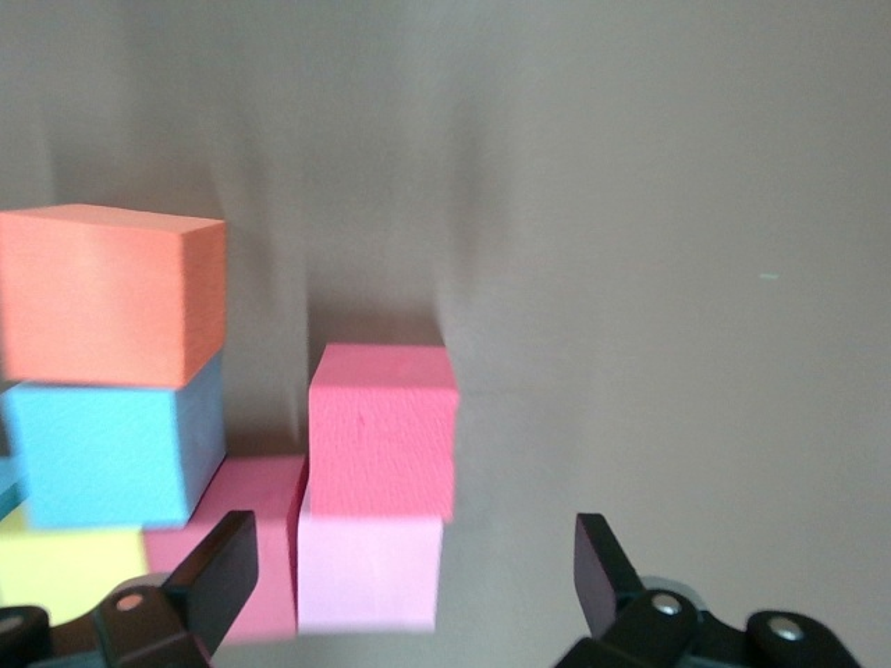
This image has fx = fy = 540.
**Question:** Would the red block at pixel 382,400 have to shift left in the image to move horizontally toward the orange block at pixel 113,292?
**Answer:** yes

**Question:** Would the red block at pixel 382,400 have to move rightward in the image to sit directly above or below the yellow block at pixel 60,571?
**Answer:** no

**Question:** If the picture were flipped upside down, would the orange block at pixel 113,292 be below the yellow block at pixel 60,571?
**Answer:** yes

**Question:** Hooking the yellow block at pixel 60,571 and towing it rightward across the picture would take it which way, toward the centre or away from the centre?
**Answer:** toward the centre

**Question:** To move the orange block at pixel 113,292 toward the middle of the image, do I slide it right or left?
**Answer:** right

